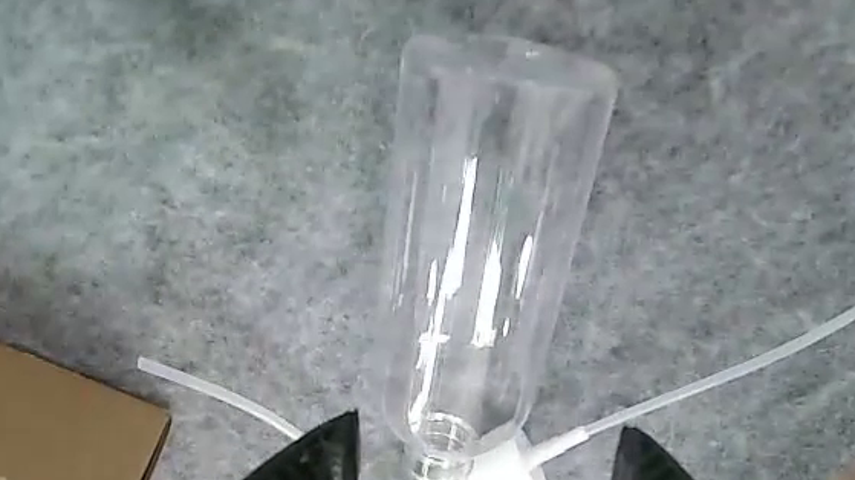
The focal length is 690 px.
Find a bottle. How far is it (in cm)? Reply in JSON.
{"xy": [502, 116], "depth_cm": 16.8}
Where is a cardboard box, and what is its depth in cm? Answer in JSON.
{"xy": [43, 451], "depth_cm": 16.0}
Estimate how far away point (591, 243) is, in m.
0.182
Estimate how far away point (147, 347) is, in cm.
19.2
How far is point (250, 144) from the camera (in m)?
0.170
